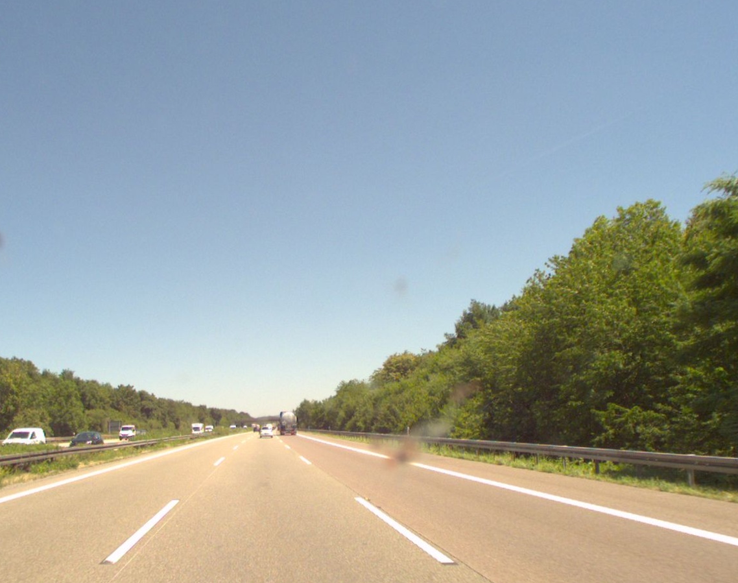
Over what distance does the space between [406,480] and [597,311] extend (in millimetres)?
16293

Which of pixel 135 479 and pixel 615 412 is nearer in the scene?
pixel 135 479

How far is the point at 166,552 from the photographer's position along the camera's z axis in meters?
6.72

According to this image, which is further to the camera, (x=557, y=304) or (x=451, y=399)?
(x=451, y=399)

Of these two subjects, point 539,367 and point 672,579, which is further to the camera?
point 539,367

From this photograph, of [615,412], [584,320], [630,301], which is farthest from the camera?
[584,320]

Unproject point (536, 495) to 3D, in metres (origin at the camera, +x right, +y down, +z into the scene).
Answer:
(3.30, 4.13, 13.15)

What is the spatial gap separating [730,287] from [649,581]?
675 inches

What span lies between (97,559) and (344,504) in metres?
5.62

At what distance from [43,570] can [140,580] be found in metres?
1.22

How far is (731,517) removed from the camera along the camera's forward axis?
10.4 metres

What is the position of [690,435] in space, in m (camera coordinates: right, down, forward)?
(10.36, 4.91, 22.83)

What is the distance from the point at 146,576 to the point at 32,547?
243cm

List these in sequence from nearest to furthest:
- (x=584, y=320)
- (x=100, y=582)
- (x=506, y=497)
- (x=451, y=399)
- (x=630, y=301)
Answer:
(x=100, y=582) < (x=506, y=497) < (x=630, y=301) < (x=584, y=320) < (x=451, y=399)

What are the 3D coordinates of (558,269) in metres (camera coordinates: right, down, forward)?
(10.16, -0.88, 39.42)

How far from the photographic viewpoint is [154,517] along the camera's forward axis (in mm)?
9406

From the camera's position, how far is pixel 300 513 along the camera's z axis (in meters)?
10.2

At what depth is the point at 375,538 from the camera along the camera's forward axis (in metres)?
7.97

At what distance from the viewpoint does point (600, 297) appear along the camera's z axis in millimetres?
32438

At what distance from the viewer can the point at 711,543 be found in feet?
26.7

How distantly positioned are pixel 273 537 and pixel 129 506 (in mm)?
4375

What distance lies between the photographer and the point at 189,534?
801cm

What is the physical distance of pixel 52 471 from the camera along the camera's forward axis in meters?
19.4
